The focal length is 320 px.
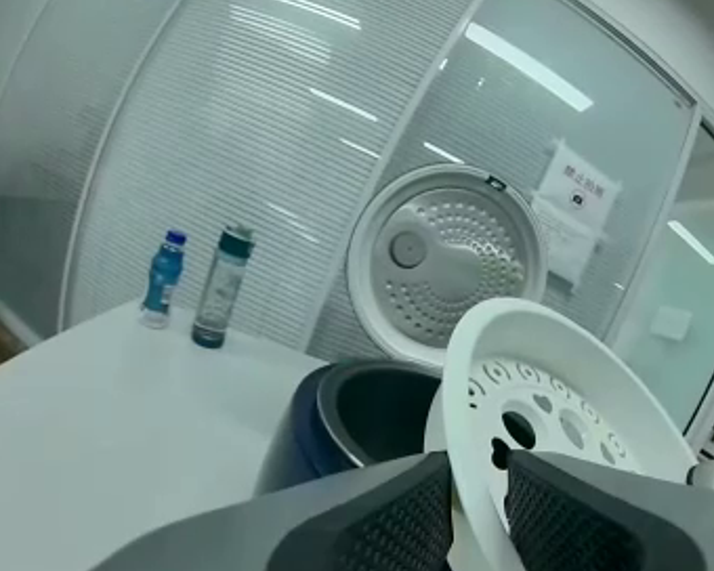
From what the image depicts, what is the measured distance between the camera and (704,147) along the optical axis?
34.62 inches

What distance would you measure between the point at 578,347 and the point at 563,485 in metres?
0.136

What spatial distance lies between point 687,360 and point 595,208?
114.3 cm

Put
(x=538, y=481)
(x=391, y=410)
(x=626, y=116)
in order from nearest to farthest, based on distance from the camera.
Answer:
(x=538, y=481), (x=391, y=410), (x=626, y=116)

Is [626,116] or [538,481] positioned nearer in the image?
[538,481]

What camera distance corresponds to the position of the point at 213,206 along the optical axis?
1147mm

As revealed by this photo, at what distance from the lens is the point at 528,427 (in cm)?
13.7

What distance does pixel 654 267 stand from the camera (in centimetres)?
103.3

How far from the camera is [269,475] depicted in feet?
0.758

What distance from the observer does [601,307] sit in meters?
1.018

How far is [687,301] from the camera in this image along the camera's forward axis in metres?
1.021

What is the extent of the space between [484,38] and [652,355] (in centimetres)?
175.6

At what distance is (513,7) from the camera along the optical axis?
0.923 meters

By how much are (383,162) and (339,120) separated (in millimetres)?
212

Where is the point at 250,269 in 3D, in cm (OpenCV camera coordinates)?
(-36.6, -5.4, 115.2)

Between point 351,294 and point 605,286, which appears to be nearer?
point 351,294

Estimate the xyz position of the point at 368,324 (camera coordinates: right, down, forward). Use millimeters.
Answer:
(12, 45, 380)

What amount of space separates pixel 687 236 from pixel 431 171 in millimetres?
1591

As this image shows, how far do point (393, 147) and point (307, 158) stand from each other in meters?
0.290

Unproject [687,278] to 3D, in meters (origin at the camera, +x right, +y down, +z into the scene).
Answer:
(1.595, -0.055, 1.002)

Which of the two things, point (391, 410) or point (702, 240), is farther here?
point (702, 240)

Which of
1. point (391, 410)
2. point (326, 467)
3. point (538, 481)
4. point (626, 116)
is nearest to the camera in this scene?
point (538, 481)

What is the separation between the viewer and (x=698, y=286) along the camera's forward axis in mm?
993
